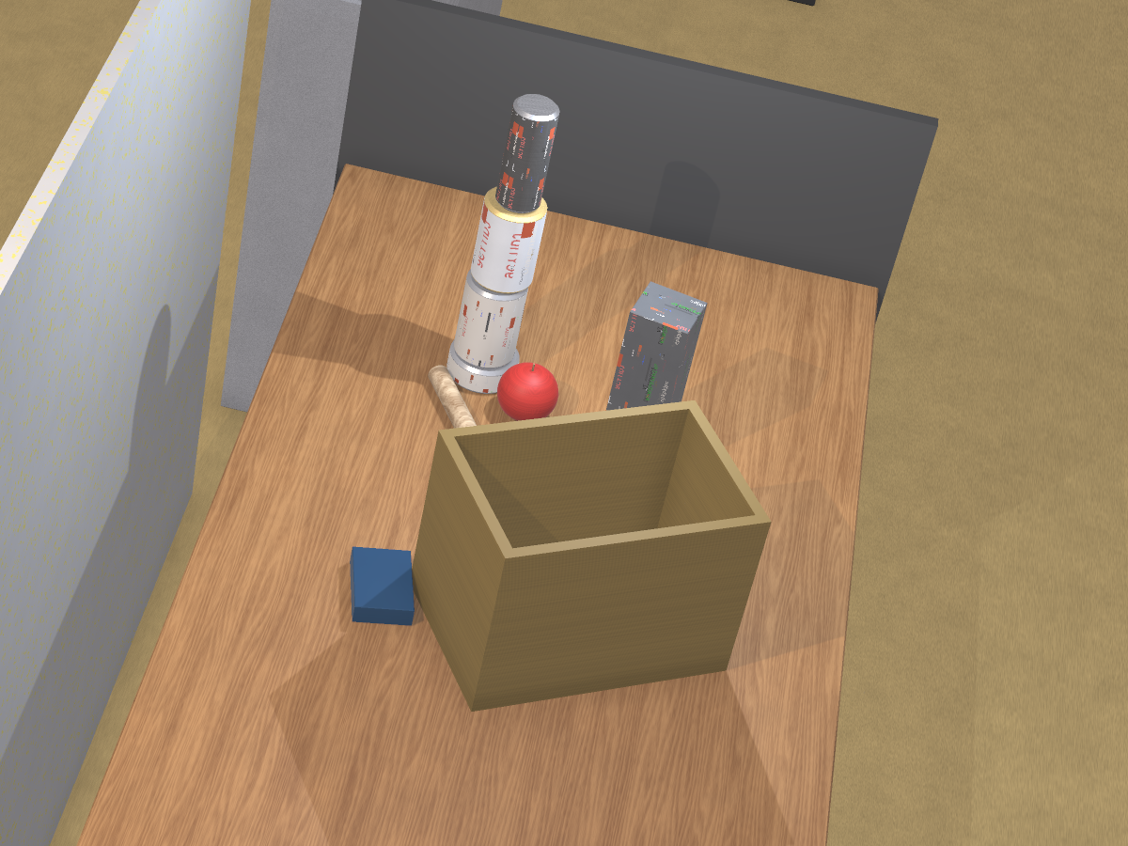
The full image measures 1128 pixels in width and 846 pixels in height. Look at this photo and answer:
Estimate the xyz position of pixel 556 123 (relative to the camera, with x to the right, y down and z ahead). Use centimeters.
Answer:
(-0.9, -33.7, 300.4)

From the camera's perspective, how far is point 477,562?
2.737 metres

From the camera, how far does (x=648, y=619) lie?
2810mm

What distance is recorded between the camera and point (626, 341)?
3.037 meters

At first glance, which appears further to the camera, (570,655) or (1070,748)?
(1070,748)

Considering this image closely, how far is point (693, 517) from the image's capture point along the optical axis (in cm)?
292.2

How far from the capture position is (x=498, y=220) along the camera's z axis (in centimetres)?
306.6

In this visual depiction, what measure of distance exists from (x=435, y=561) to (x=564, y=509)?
6.64 inches

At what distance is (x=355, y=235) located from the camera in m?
3.416

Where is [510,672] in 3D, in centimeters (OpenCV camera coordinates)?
(-5.5, 26.0, 278.2)

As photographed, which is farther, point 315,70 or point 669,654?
point 315,70

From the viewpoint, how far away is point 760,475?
3.188 meters

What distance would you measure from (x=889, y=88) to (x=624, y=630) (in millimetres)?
2628

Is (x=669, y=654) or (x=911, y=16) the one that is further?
(x=911, y=16)

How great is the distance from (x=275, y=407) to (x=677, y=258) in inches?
25.43

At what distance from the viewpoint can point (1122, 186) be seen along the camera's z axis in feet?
16.708

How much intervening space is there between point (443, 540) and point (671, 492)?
0.951ft

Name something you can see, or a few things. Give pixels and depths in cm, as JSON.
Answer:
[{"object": "box", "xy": [382, 586], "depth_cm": 288.9}]
